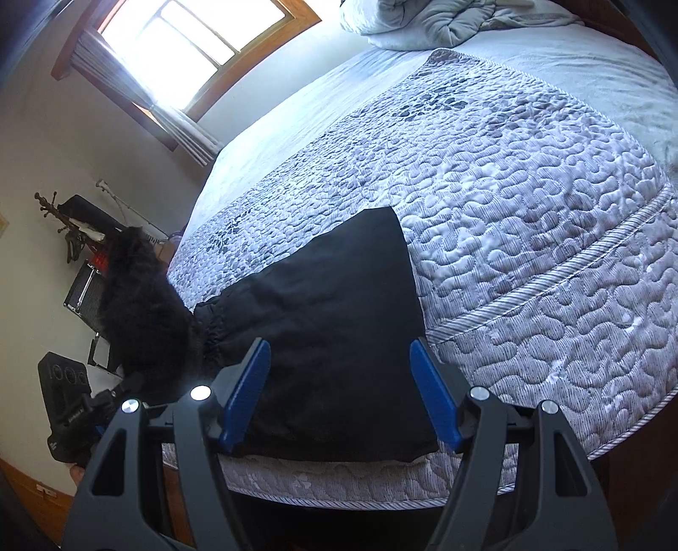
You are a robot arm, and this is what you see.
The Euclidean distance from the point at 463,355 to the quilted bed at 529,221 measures 15.5 cm.
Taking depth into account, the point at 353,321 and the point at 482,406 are 15.7 cm apart.
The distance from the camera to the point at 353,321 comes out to 22.1 cm.
